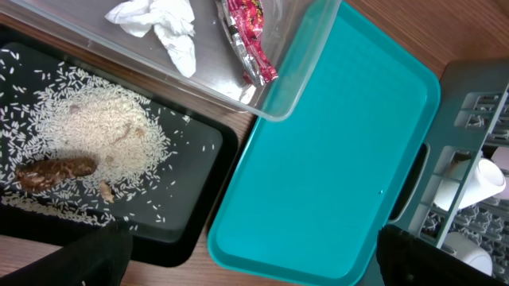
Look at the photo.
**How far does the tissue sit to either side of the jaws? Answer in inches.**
left by 3.4in

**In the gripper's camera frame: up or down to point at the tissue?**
up

